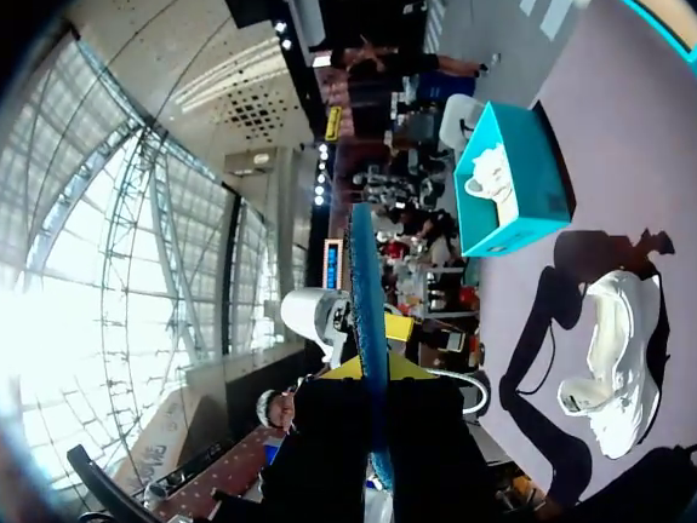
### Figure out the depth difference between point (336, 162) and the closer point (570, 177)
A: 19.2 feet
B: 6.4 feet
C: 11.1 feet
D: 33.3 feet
A: 19.2 feet

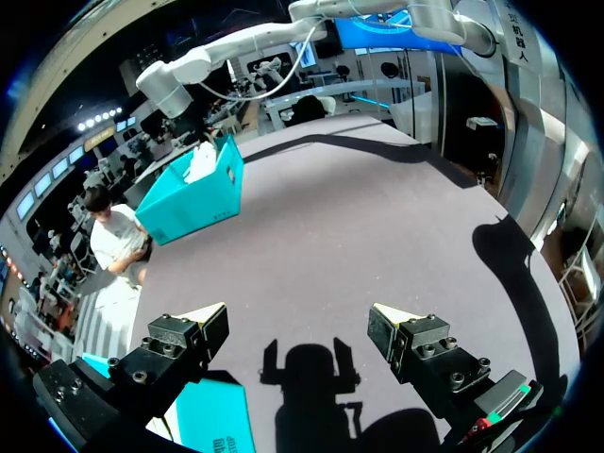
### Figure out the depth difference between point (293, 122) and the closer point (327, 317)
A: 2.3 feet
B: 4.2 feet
B: 4.2 feet

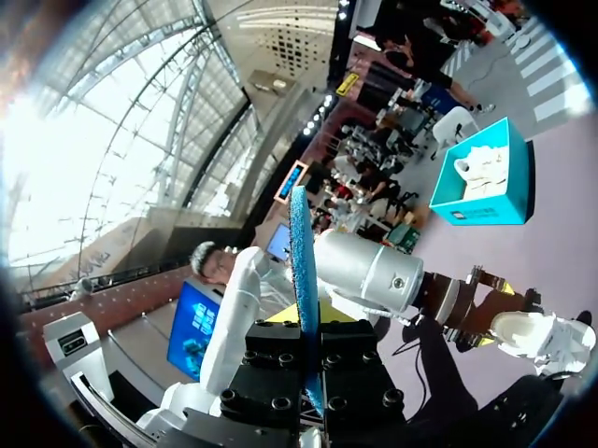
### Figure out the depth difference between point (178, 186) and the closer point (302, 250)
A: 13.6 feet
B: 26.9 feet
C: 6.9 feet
A: 13.6 feet

